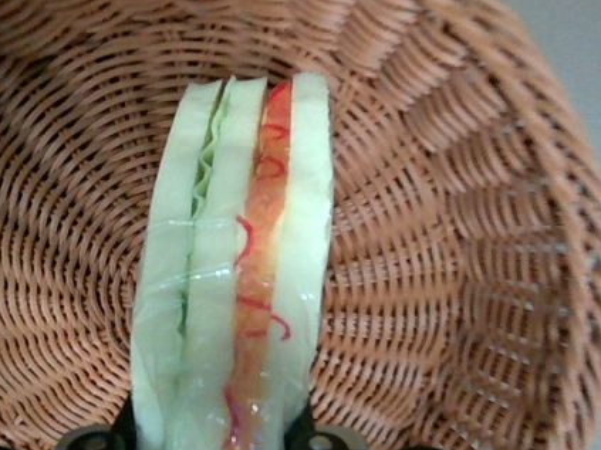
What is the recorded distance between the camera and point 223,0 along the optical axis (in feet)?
0.623

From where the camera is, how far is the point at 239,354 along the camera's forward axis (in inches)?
5.19

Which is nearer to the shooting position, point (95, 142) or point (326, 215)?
point (326, 215)

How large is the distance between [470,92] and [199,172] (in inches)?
3.49

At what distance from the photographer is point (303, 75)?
0.583 ft

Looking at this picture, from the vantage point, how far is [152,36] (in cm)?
20.3

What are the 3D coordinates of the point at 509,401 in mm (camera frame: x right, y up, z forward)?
(76, -65, 207)

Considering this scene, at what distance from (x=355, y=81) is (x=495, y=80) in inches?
2.11

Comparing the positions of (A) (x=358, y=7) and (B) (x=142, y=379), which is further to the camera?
(A) (x=358, y=7)

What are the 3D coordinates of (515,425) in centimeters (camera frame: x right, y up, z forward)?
(7.7, -7.2, 20.4)

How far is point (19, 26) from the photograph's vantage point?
0.617 ft

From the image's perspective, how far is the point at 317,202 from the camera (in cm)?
14.9

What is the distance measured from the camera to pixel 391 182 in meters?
0.213

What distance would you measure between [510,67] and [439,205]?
0.067 meters

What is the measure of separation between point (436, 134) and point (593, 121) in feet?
0.231

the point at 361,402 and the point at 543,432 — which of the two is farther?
the point at 361,402

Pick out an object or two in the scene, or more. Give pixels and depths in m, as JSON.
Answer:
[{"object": "sandwich", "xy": [230, 344], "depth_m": 0.132}, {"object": "basket", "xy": [475, 158], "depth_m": 0.194}]

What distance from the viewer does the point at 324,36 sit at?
0.193 metres
